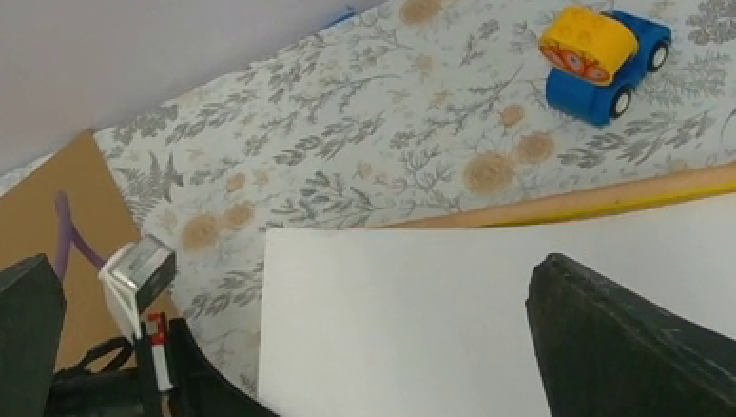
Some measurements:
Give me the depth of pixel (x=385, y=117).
Around 72.1cm.
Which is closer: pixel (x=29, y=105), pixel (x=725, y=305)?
That would be pixel (x=725, y=305).
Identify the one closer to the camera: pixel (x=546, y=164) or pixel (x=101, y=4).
Pixel (x=546, y=164).
